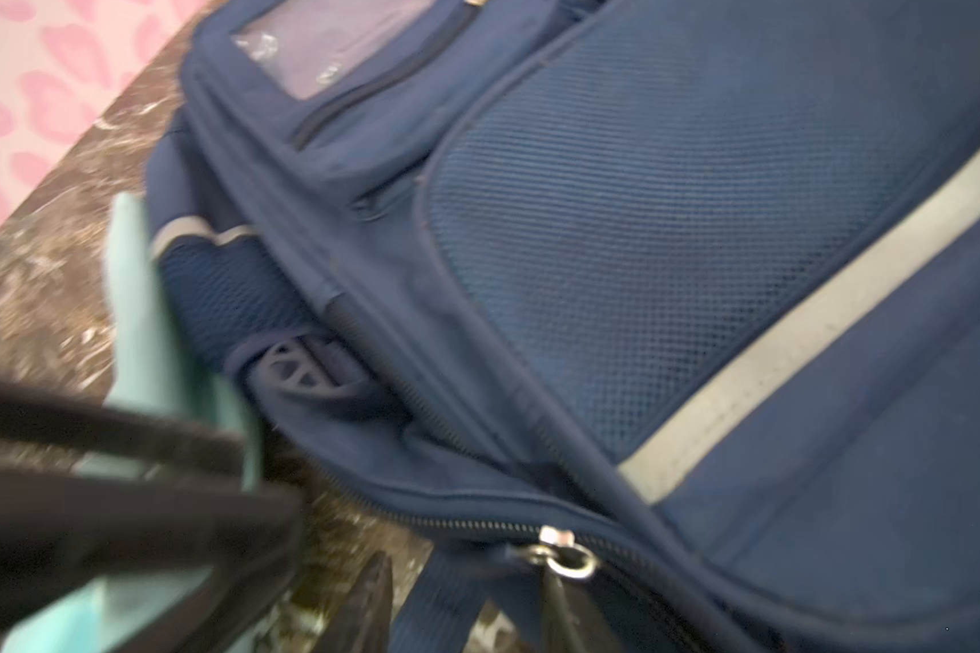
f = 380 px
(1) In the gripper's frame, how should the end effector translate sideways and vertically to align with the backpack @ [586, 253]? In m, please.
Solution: 0.032 to the right / 0.059 up
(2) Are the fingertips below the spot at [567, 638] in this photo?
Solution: no
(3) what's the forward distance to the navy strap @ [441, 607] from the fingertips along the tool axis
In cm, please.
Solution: 1.7
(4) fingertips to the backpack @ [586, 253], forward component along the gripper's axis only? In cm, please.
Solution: 3.5
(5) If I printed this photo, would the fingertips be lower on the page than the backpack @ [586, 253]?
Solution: yes
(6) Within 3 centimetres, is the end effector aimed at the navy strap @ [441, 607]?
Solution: no
